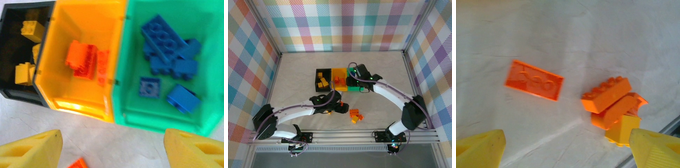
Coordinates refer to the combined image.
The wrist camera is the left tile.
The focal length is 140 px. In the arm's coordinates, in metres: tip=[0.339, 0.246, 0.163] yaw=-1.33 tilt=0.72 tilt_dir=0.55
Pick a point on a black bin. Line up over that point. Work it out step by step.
Black bin: pixel (21, 95)
Going straight down, the gripper lands at: (132, 124)
Offset right in the picture ≈ -0.213 m
Offset up in the picture ≈ 0.053 m
Picture right, in the arm's axes = (cos(yaw), sin(yaw)) = (cos(-1.33), sin(-1.33)) = (0.238, -0.971)
Picture up, in the arm's axes = (-sin(yaw), cos(yaw)) = (0.971, 0.238)
Move = offset right × picture right + offset up × picture up = -0.213 × (0.238, -0.971) + 0.053 × (0.971, 0.238) = (0.001, 0.219) m
New position = tip + move = (0.339, 0.246) + (0.001, 0.219) = (0.340, 0.465) m
Length of the move = √(0.001² + 0.219²) = 0.219 m
Lined up to begin with (within 0.02 m)? 0.219 ≥ 0.02, so no
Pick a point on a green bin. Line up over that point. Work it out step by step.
Green bin: pixel (157, 121)
Going straight down, the gripper lands at: (132, 124)
Offset right in the picture ≈ 0.034 m
Offset up in the picture ≈ 0.006 m
Picture right, in the arm's axes = (cos(yaw), sin(yaw)) = (cos(-1.33), sin(-1.33)) = (0.238, -0.971)
Picture up, in the arm's axes = (-sin(yaw), cos(yaw)) = (0.971, 0.238)
Move = offset right × picture right + offset up × picture up = 0.034 × (0.238, -0.971) + 0.006 × (0.971, 0.238) = (0.014, -0.032) m
New position = tip + move = (0.339, 0.246) + (0.014, -0.032) = (0.353, 0.214) m
Length of the move = √(0.014² + (-0.032)²) = 0.035 m
Lined up to begin with (within 0.02 m)? 0.035 ≥ 0.02, so no
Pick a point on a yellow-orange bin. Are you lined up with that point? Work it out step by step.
Yellow-orange bin: pixel (80, 106)
Going straight down, the gripper lands at: (132, 124)
Offset right in the picture ≈ -0.081 m
Offset up in the picture ≈ 0.028 m
Picture right, in the arm's axes = (cos(yaw), sin(yaw)) = (cos(-1.33), sin(-1.33)) = (0.238, -0.971)
Picture up, in the arm's axes = (-sin(yaw), cos(yaw)) = (0.971, 0.238)
Move = offset right × picture right + offset up × picture up = -0.081 × (0.238, -0.971) + 0.028 × (0.971, 0.238) = (0.008, 0.085) m
New position = tip + move = (0.339, 0.246) + (0.008, 0.085) = (0.347, 0.331) m
Length of the move = √(0.008² + 0.085²) = 0.085 m
Lined up (within 0.02 m)? 0.085 ≥ 0.02, so no
